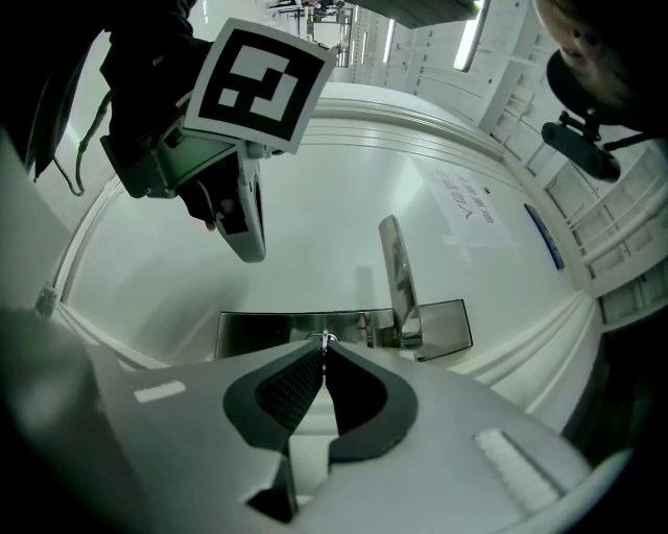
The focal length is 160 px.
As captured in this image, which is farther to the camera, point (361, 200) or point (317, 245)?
point (361, 200)

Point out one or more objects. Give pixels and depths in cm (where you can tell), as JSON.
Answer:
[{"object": "lock plate", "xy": [260, 331], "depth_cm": 15.9}, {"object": "paper notice", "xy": [476, 214]}, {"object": "handle", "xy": [396, 282], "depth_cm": 13.6}]

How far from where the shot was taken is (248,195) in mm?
105

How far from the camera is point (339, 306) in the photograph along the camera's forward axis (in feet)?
0.61

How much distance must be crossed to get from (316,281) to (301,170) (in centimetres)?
26.0

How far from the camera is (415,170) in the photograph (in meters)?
0.34

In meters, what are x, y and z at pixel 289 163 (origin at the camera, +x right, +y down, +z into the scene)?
(-0.100, -0.236, 0.330)

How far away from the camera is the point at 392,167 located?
341 millimetres

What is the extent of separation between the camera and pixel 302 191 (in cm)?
28.0

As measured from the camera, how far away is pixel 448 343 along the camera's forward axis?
0.527ft

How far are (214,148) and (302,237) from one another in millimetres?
164

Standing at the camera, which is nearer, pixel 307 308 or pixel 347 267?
pixel 307 308

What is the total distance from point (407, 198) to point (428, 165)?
0.699 feet

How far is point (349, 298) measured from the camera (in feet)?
0.62

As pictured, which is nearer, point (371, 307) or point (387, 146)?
point (371, 307)

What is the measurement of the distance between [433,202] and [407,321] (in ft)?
0.95

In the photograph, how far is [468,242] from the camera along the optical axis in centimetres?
24.4

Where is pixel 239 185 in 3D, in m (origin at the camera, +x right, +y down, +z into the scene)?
(-0.066, -0.055, 0.096)
